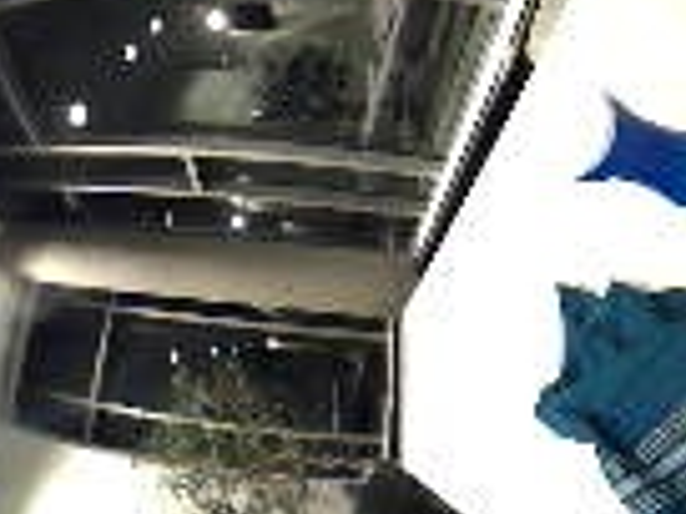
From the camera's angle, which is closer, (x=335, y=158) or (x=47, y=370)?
(x=335, y=158)

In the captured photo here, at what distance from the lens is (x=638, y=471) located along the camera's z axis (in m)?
0.272

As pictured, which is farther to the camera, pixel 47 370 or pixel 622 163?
pixel 47 370

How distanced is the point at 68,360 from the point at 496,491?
14.798 feet

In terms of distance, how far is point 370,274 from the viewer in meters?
3.089

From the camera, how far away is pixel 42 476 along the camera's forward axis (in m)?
2.729

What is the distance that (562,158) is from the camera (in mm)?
600

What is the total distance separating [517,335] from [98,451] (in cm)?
391.6

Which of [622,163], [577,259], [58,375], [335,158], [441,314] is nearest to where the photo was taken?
[622,163]

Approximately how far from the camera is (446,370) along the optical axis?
3.549ft

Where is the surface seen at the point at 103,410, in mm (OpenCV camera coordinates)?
(-2443, 1526, 3362)

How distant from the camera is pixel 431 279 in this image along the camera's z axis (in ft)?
4.658

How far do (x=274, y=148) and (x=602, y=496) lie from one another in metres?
2.584

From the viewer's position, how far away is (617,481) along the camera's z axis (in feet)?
0.982

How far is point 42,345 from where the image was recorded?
365.5 cm

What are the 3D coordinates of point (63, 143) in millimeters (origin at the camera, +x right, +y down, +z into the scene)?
(-2203, -902, 2578)

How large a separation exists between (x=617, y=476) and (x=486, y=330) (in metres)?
0.548

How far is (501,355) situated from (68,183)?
11.699 feet

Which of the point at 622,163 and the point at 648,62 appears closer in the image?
the point at 622,163

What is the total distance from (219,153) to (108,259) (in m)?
1.413

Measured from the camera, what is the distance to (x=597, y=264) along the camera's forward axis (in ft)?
1.568

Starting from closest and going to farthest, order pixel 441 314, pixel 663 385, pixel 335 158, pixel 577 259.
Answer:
pixel 663 385
pixel 577 259
pixel 441 314
pixel 335 158

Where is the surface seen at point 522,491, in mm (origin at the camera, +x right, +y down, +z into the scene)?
(308, 409, 558)
